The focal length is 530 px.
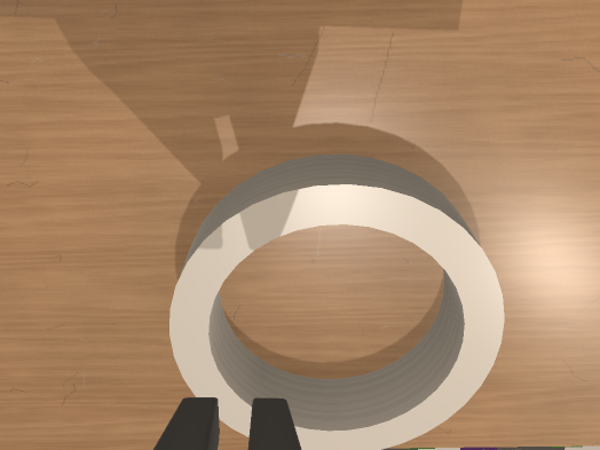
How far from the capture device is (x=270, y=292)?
0.591 ft

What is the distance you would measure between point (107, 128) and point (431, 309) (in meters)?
0.120

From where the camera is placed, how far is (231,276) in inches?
6.98

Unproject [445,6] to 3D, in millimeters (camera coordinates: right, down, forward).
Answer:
(39, -58, 140)

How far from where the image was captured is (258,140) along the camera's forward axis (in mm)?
156

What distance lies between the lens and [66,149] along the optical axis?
0.157 m

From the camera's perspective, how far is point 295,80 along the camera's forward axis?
0.487 ft

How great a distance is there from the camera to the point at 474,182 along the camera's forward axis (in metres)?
0.162

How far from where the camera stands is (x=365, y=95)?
0.493 ft

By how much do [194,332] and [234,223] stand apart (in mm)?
39

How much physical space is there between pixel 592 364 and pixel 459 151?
0.101m

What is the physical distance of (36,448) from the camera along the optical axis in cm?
21.3

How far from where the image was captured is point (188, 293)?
0.152 meters

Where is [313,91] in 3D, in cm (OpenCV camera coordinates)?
(0.4, -3.8, 15.0)

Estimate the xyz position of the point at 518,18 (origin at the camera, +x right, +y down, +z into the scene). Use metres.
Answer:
(0.059, -0.055, 0.141)

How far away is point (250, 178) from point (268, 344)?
0.064 m
